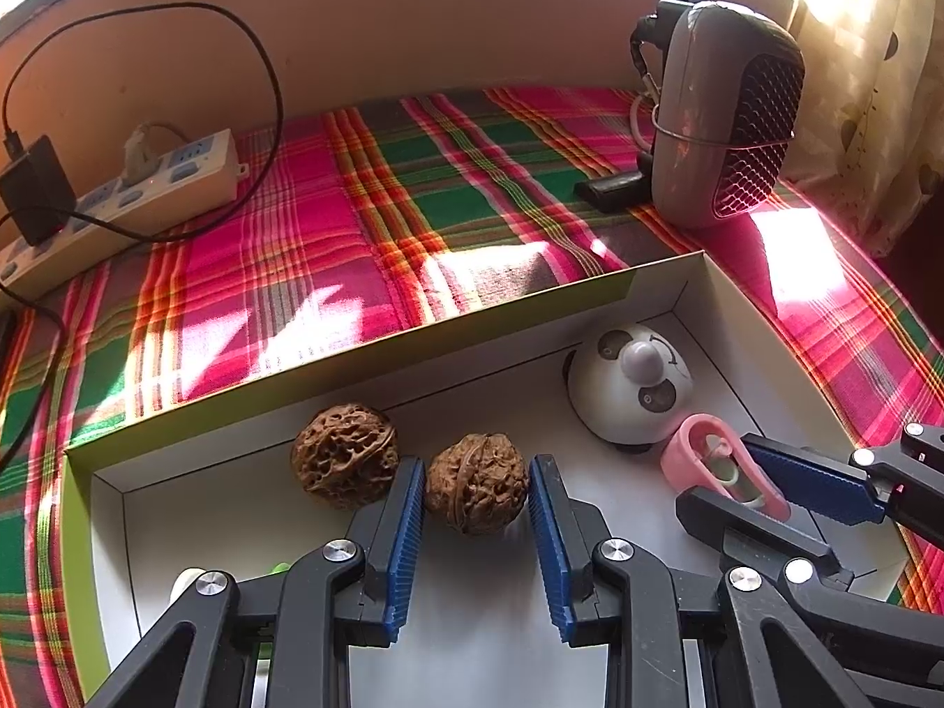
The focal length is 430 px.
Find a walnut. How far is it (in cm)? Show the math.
Position in the image: (481, 478)
Edges: (428, 483), (528, 483)
Span in pixels = 528 - 428 = 100 px
Real span ≈ 2.6 cm
Distance = focal length × real span / span in pixels = 430 × 2.6 / 100 = 11.2 cm
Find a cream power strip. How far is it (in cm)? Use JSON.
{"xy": [194, 179], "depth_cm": 19.8}
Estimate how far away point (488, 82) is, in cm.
34.1
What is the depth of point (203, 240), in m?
0.199
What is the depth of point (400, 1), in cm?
25.4
